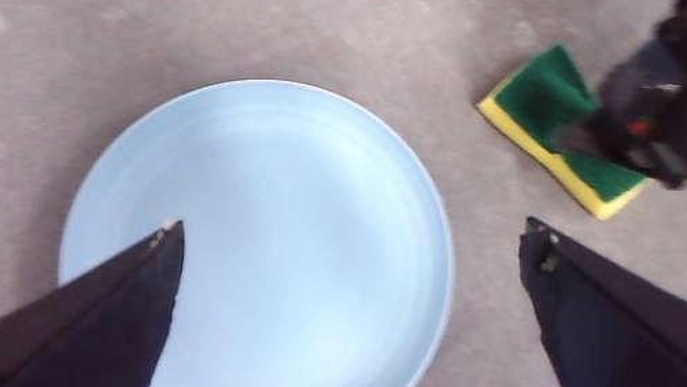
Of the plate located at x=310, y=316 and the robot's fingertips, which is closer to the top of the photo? The robot's fingertips are nearer the top of the photo than the plate located at x=310, y=316.
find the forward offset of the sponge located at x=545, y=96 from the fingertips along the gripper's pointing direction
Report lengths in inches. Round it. 10 in more.
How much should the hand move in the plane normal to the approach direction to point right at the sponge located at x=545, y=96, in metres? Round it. Move 0.12 m right and 0.06 m down.
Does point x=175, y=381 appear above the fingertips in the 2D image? No.
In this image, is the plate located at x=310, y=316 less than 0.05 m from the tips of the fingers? yes
